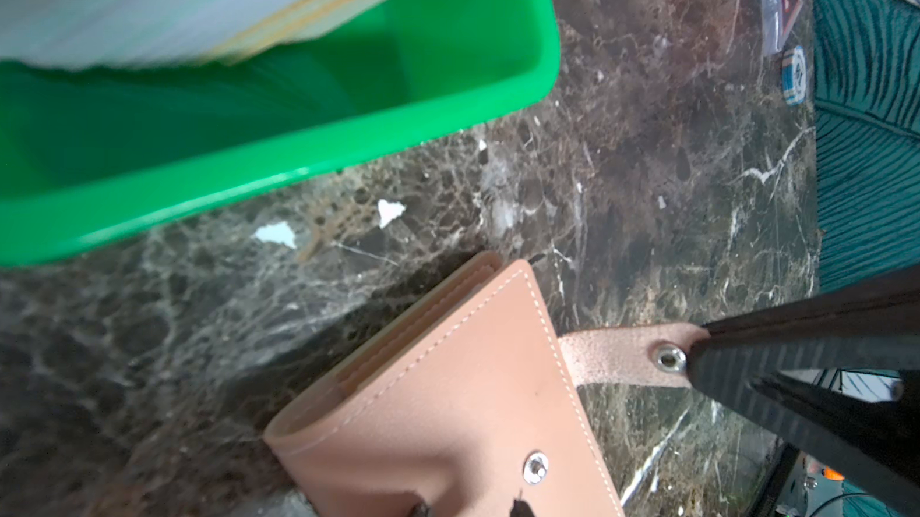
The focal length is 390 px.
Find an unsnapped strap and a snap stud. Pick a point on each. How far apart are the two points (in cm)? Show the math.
Unsnapped strap: at (615, 356), depth ≈ 13.1 cm
Snap stud: at (536, 467), depth ≈ 11.5 cm
Offset across the image ≈ 4.0 cm
Depth offset = 13.1 - 11.5 = 1.6 cm
Straight-line distance = sqrt(offset across the image^2 + depth offset^2) = sqrt(4.0^2 + 1.6^2) = 4.3 cm
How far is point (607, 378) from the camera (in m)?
0.135
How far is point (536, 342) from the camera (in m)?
0.115
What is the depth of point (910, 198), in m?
0.395
